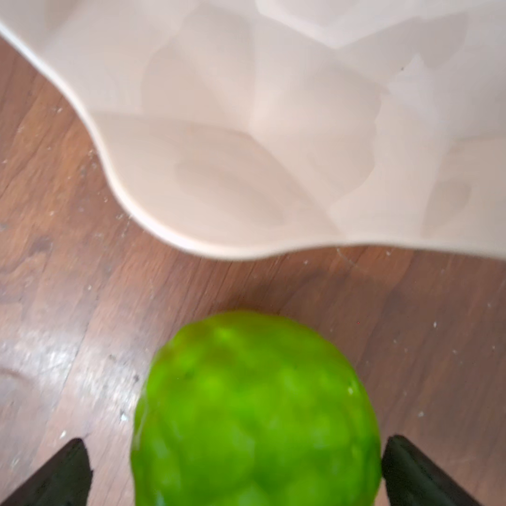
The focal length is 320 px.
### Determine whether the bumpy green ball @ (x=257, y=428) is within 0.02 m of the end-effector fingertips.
nope

